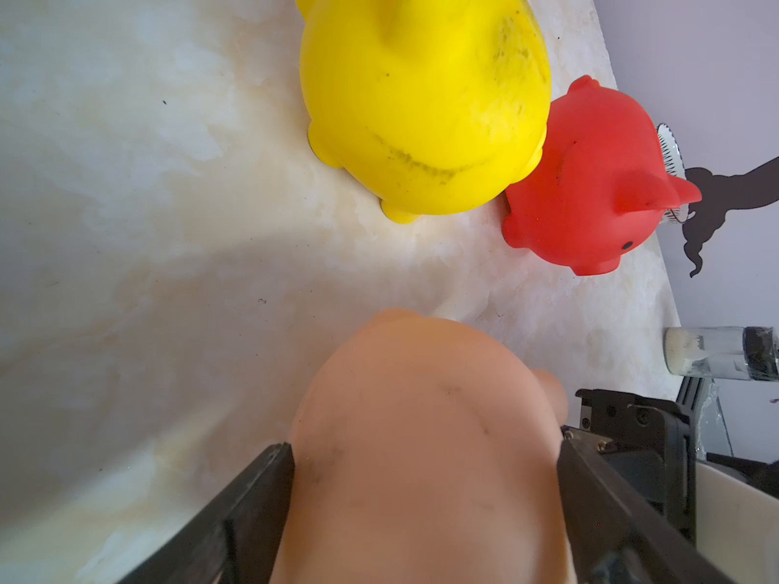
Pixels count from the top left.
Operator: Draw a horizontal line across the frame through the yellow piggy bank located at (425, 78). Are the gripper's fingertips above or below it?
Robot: below
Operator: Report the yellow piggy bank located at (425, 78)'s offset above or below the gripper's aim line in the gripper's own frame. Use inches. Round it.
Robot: 4 in up
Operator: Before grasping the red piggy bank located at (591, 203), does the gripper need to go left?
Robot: nope
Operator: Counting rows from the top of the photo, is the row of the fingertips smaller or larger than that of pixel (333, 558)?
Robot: smaller
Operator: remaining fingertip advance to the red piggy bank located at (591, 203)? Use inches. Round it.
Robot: 5 in
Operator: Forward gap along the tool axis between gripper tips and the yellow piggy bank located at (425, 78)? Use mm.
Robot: 63 mm
